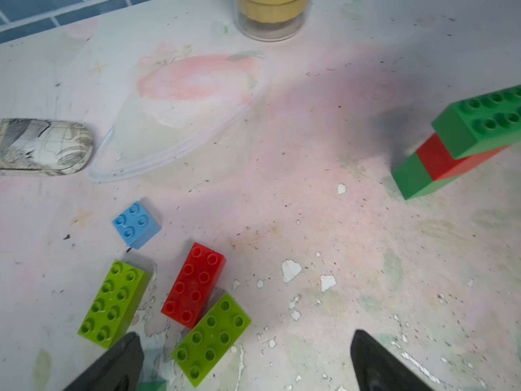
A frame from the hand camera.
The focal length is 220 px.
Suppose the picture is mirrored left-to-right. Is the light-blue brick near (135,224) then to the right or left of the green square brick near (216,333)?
right
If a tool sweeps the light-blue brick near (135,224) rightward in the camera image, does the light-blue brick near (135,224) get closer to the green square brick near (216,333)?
yes
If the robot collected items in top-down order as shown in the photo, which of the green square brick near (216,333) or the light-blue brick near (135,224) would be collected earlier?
the light-blue brick
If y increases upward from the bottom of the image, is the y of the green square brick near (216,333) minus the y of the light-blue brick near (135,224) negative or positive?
negative
